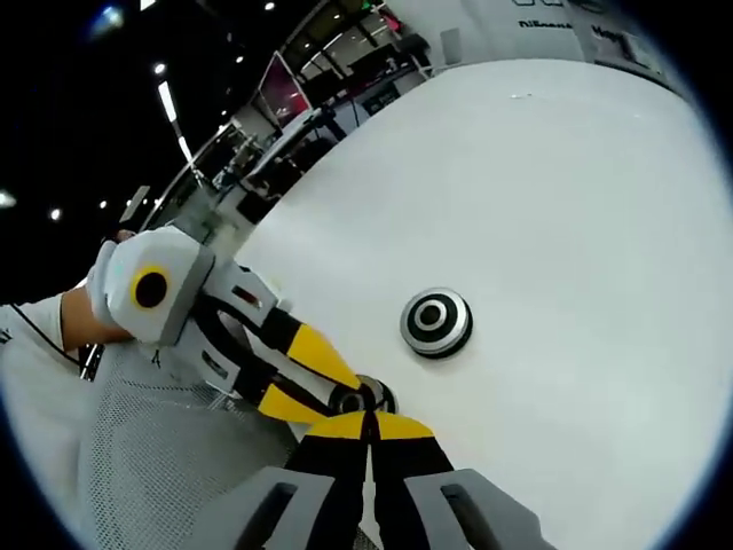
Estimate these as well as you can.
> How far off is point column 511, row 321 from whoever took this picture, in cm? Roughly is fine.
13 cm
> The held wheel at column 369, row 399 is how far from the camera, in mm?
130 mm
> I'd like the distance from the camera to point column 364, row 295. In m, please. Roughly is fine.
0.20 m
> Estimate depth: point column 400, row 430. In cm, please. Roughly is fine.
8 cm
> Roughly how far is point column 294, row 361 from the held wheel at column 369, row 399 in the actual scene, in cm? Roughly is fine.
5 cm
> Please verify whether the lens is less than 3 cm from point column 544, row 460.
no
